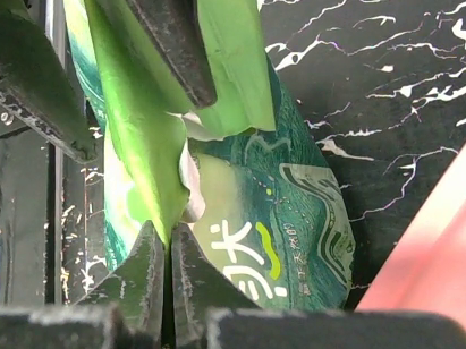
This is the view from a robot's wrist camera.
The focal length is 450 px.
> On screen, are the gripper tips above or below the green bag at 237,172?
Below.
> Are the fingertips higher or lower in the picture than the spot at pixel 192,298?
Higher.
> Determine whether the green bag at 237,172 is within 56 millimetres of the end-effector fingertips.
Yes.
